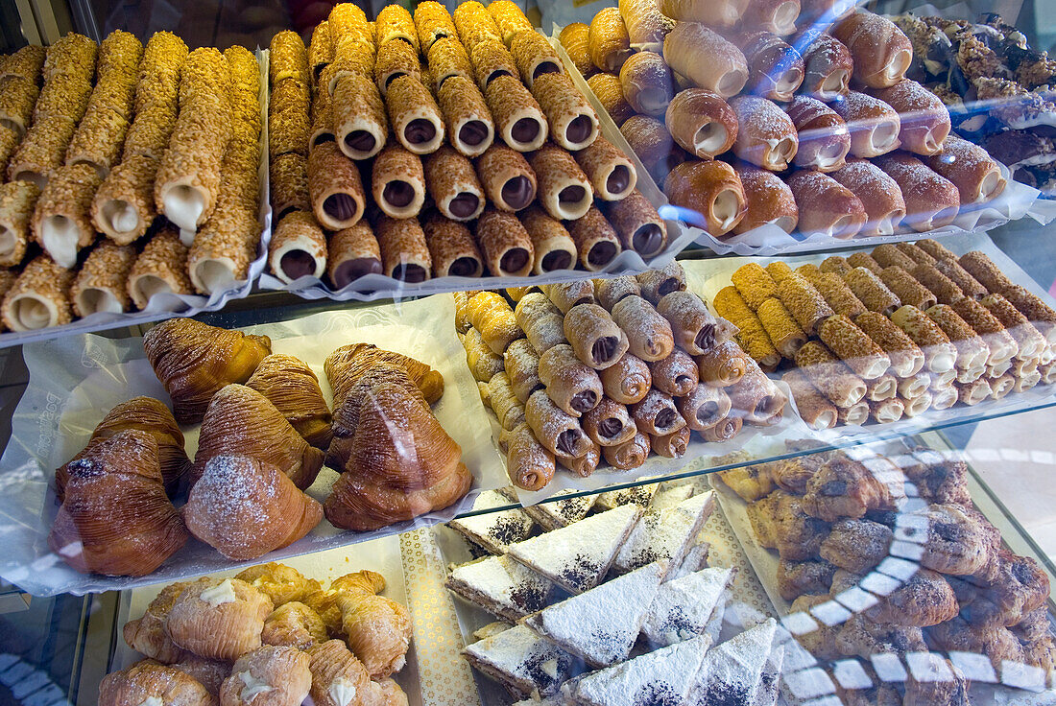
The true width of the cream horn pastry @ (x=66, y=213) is 3.0cm.
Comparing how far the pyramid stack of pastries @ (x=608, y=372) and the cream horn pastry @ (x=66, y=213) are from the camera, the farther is the pyramid stack of pastries.
